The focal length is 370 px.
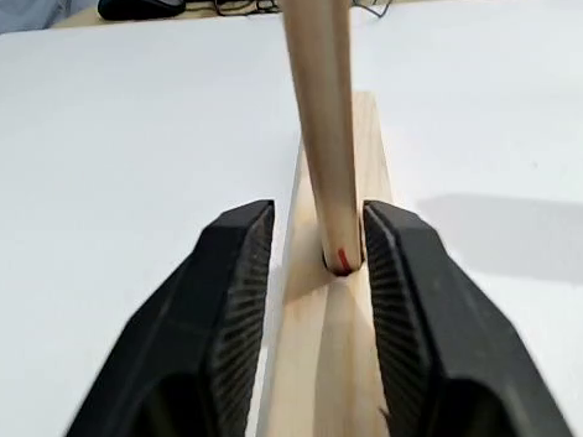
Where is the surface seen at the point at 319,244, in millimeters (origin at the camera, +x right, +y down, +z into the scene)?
(9, 8, 119)

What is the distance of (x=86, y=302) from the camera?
142mm

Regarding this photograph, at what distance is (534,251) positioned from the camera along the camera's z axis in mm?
130

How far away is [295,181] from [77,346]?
0.341ft

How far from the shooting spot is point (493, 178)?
0.164 meters

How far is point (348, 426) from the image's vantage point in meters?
0.085

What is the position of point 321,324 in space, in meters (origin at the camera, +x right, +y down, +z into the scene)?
(0.008, 0.029, 0.102)

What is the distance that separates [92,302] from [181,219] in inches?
1.86

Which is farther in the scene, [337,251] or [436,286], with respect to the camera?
[337,251]

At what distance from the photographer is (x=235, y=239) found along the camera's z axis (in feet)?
0.242

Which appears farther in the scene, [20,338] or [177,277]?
[20,338]

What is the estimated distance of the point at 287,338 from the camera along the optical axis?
4.01 inches

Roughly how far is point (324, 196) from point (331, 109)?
0.023 meters

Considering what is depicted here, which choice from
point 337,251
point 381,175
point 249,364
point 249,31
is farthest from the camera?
point 249,31

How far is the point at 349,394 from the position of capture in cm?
8.9

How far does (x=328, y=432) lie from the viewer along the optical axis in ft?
0.276

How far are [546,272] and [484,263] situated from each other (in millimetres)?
19

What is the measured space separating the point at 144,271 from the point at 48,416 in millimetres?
52

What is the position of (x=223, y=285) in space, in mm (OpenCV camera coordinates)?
(-11, 11, 65)

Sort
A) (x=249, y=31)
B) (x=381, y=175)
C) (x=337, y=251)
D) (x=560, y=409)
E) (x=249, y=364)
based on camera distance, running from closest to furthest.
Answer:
1. (x=560, y=409)
2. (x=249, y=364)
3. (x=337, y=251)
4. (x=381, y=175)
5. (x=249, y=31)

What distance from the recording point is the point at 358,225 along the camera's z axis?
100 millimetres

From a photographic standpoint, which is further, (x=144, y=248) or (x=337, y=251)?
(x=144, y=248)
